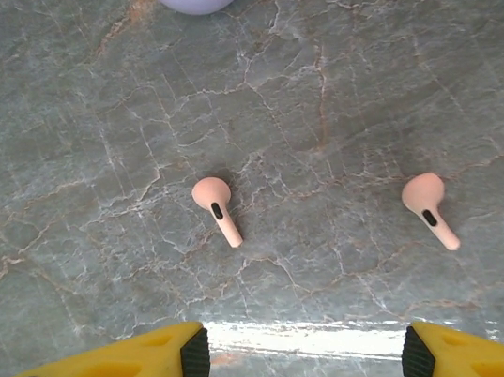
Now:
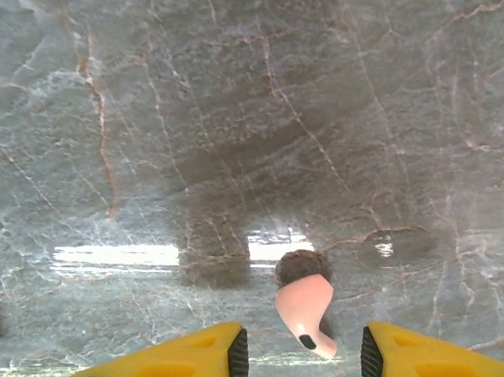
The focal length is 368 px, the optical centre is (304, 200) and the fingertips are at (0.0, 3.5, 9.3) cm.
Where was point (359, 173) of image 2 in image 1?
[480, 112]
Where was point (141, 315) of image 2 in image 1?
[329, 226]
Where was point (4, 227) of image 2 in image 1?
[261, 159]
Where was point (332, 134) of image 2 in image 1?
[459, 87]
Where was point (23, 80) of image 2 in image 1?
[288, 72]
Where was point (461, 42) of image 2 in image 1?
out of view
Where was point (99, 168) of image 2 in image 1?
[317, 119]
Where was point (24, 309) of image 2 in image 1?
[260, 217]
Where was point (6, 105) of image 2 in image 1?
[277, 86]
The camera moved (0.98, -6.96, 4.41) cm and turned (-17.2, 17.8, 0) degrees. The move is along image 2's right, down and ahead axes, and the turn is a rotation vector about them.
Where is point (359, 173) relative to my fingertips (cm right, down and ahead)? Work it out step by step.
Match in image 1: (480, 112)
Lens distortion: small
Corrected for the turn = (480, 112) rotated by (17.2, -17.8, 0) degrees = (366, -3)
Shift in y = -3 − 173 = -176 px
Pixels from centre = -3 − 200 = -203 px
Depth = (focal length × move down − pixels from centre × move ahead) / shift = (368 × (-6.96) − (-203) × 4.41) / (-176) = (-2561.28 − (-895.23)) / (-176) = -1666.05 / (-176) = 9.5 cm
Right of the camera = (x − centre x) × depth / focal length = (359 − 304) × 9.5 / 368 = 1.4 cm
Down from the camera = (y − centre y) × depth / focal length = (173 − 200) × 9.5 / 368 = -0.7 cm
From the fingertips = (right, down, depth) − fingertips = (1.4, -0.7, 9.5) − (0.0, 3.5, 9.3) = (1.4, -4.2, 0.2) cm
Between the fingers? no
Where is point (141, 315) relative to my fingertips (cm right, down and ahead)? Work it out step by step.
Match in image 1: (329, 226)
Lens distortion: small
Corrected for the turn = (329, 226) rotated by (17.2, -17.8, 0) degrees = (211, 112)
Shift in y = 112 − 315 = -203 px
Pixels from centre = 112 − 200 = -88 px
Depth = (focal length × move down − pixels from centre × move ahead) / shift = (368 × (-6.96) − (-88) × 4.41) / (-203) = (-2561.28 − (-388.08)) / (-203) = -2173.2 / (-203) = 10.7 cm
Right of the camera = (x − centre x) × depth / focal length = (141 − 304) × 10.7 / 368 = -4.7 cm
Down from the camera = (y − centre y) × depth / focal length = (315 − 200) × 10.7 / 368 = 3.3 cm
From the fingertips = (right, down, depth) − fingertips = (-4.7, 3.3, 10.7) − (0.0, 3.5, 9.3) = (-4.7, -0.2, 1.4) cm
Between the fingers? maybe
